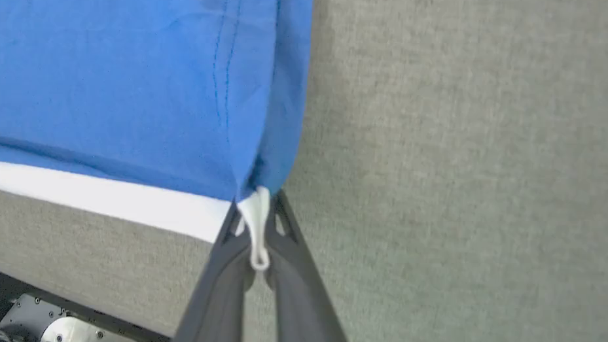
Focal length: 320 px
Prompt: For this image, determine the depth of the surface at (79, 168). A rough figure will do.
Response: 16 cm

Prompt: If I'm looking through this camera, how far away is the surface at (446, 58)? A rough figure will do.
Response: 15 cm

Prompt: Could you check if the surface at (482, 91) is closer to the camera than 9 cm?
Response: No

